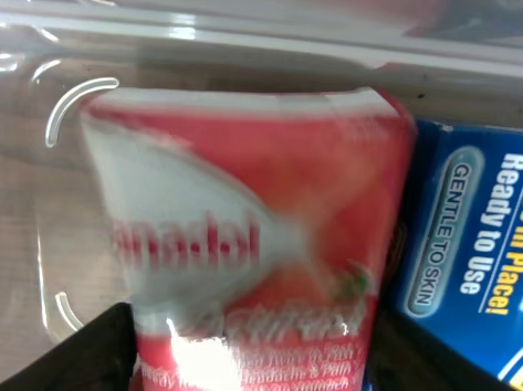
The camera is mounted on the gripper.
<question>Which way must you shift to be aligned with the blue box @ (494, 282): left or right? Answer in a sentence.</question>
<answer>With the gripper as reference, the blue box @ (494, 282) sits to the right.</answer>
<question>Please tell me if, in the camera image, the end effector must shift up or down to be aimed at the blue box @ (494, 282). Answer in a sentence.</question>
<answer>In the gripper's camera frame, the direction toward the blue box @ (494, 282) is up.</answer>
